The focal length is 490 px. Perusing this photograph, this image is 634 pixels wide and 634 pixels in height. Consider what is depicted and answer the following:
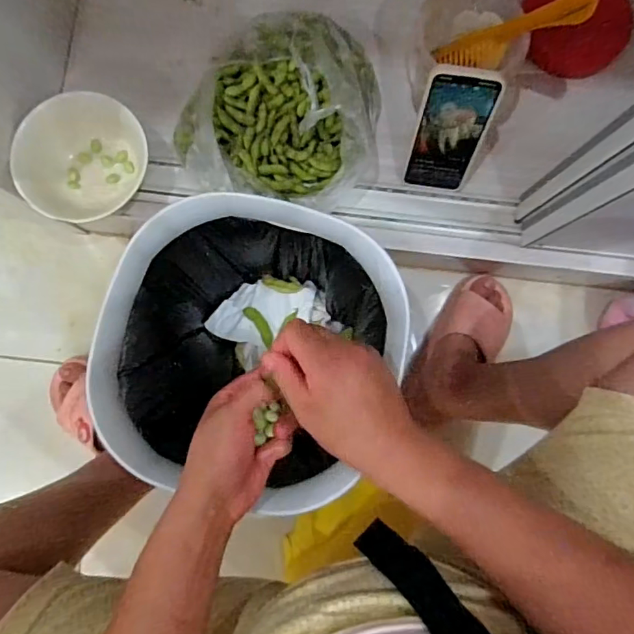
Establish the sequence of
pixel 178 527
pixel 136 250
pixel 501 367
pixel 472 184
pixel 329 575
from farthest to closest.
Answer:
pixel 472 184, pixel 501 367, pixel 136 250, pixel 329 575, pixel 178 527

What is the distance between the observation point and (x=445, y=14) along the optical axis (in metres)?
0.553

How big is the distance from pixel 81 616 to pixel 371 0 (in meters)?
0.739

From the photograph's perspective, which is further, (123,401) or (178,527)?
(123,401)

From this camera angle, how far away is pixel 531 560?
0.307 m

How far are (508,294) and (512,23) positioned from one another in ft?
1.171

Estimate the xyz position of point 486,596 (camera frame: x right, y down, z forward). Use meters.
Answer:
(0.124, 0.203, 0.359)

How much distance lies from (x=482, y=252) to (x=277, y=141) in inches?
11.47

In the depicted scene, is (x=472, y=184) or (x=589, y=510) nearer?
(x=589, y=510)

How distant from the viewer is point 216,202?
1.488 feet

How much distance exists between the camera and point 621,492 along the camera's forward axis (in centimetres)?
34.8

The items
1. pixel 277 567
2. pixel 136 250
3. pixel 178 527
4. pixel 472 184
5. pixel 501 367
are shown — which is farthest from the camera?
pixel 277 567

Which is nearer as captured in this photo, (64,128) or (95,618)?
(95,618)

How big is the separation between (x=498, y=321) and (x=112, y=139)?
1.865 ft

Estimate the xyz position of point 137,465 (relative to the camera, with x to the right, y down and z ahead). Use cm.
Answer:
(-15.6, 12.9, 43.5)

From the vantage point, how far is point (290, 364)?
1.143 feet

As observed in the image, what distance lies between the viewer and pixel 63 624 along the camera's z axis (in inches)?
14.18

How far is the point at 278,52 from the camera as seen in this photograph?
59.1 centimetres

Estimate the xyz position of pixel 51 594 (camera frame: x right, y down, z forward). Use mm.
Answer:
(-198, 207, 377)

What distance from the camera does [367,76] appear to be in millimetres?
603

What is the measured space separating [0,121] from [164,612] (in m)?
0.528

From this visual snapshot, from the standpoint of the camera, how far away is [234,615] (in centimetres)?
41.6

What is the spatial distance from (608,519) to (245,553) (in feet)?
1.774
